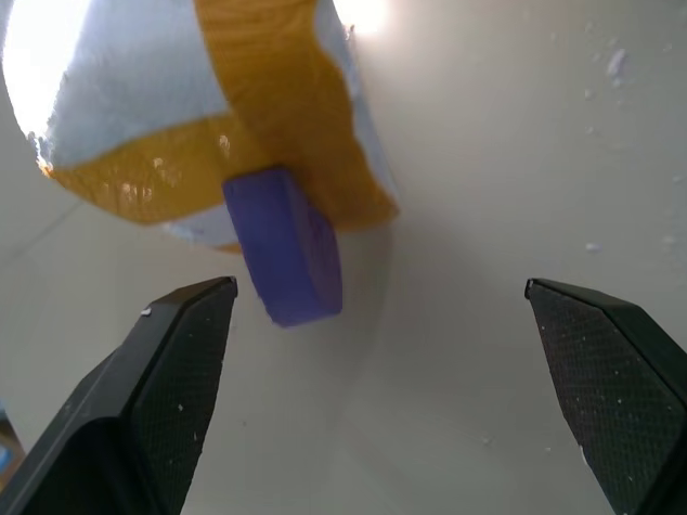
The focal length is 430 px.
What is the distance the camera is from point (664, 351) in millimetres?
66

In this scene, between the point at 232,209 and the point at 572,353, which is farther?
the point at 232,209

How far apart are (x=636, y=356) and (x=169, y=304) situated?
0.258 feet

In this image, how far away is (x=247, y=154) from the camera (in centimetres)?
11.8

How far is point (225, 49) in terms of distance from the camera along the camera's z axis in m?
0.09

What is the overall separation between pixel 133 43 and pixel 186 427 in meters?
0.08

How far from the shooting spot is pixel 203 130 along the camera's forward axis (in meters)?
0.11

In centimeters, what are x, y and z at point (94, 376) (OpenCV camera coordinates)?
(-3.7, 1.8, 6.3)

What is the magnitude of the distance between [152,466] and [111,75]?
0.272 feet

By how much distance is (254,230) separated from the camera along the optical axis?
13.1cm

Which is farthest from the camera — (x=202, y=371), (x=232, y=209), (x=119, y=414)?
(x=232, y=209)

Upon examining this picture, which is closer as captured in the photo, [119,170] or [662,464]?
[662,464]

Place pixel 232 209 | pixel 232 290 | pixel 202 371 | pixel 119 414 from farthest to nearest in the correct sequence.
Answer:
pixel 232 209, pixel 232 290, pixel 202 371, pixel 119 414

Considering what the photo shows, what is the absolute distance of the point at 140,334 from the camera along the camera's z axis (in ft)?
0.23

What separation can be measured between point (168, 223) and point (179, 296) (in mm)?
72

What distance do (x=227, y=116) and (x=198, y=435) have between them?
72 millimetres

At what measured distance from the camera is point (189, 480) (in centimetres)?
7.2

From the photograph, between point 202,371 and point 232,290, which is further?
point 232,290

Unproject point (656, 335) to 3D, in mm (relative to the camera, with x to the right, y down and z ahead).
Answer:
(51, 13, 70)

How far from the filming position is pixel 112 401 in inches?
2.28

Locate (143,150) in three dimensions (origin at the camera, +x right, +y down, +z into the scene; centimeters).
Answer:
(-5.2, -2.8, 11.1)

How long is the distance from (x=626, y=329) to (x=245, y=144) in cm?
9.5

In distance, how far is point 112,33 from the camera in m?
0.09
